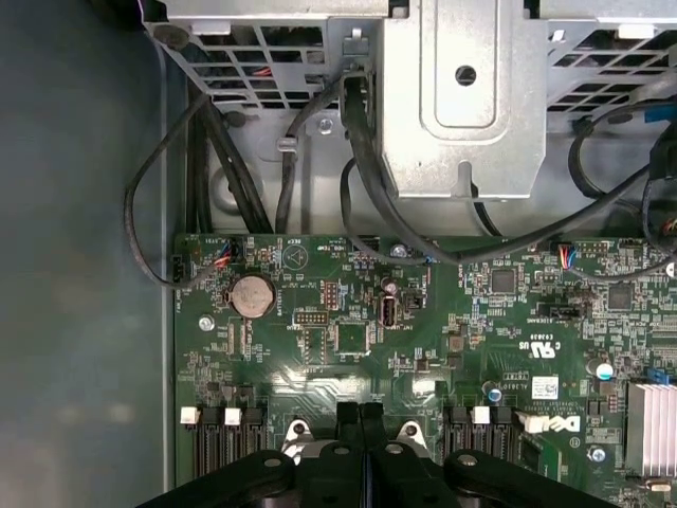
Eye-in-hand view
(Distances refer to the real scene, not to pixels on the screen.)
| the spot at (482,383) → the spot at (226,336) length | 129mm |
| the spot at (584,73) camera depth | 161mm |
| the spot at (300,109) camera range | 211mm |
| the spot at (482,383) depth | 207mm |
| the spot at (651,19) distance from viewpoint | 125mm |
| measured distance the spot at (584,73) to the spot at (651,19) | 37mm |
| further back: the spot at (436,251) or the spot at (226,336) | the spot at (226,336) |
